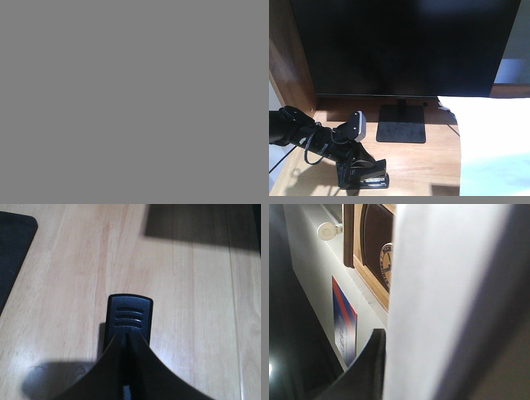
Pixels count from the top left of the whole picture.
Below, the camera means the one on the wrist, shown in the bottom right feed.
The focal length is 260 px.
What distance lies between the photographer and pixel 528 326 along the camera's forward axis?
0.846ft

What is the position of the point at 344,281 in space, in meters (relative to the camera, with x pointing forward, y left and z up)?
(1.553, 0.329, 0.123)

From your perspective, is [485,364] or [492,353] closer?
[485,364]

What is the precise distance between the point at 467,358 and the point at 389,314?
2.8 cm

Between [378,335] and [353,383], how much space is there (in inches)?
1.45

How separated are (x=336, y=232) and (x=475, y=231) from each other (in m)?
1.574

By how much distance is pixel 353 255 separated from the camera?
4.176 feet

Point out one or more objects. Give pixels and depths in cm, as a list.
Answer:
- paper (451, 279): 5.2 cm

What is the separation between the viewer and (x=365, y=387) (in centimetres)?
7.7

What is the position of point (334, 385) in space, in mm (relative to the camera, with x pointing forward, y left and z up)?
(76, 18, -24)

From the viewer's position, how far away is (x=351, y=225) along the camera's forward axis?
1.155 m

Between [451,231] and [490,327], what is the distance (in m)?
0.029

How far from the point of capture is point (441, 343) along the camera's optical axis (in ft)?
0.191

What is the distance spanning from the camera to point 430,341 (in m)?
0.062

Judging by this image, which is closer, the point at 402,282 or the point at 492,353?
the point at 402,282

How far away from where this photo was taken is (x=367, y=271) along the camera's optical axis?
3.702ft

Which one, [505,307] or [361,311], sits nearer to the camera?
[505,307]

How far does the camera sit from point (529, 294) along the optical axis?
0.089 metres
